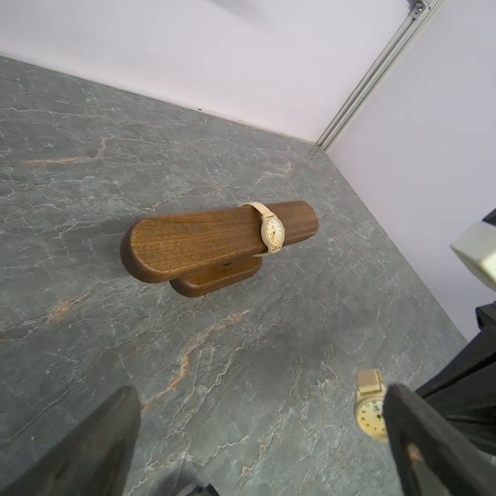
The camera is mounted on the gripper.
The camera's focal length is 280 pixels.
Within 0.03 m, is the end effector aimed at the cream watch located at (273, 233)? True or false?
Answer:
False.
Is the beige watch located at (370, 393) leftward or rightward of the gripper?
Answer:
Right.
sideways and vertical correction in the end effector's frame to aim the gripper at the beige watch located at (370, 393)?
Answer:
Right 7 cm; down 6 cm.
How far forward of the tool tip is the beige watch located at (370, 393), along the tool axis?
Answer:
Approximately 5 cm.
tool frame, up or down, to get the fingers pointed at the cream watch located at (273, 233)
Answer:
Down.
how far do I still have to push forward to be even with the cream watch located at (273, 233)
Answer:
Approximately 21 cm.
